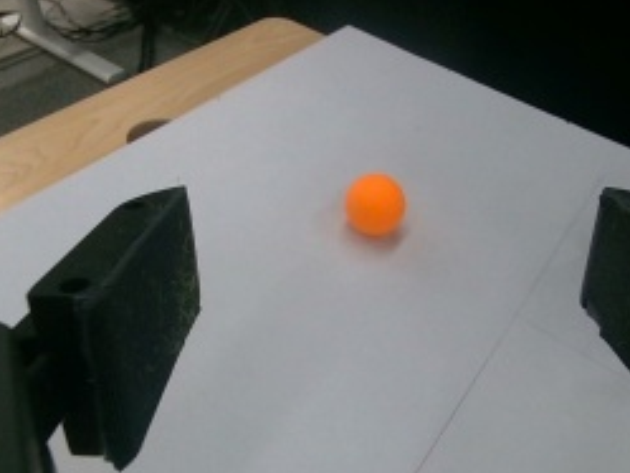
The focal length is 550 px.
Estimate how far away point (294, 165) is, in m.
0.416
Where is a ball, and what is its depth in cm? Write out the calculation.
Location: (378, 203)
Opposite edges: (375, 173), (375, 239)
Span in the image = 239 - 173 = 66 px
Actual span ~ 4.2 cm
Distance = focal length * actual span / span in the image = 550 * 4.2 / 66 = 35.0 cm
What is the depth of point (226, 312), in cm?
31.7
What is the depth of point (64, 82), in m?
1.666
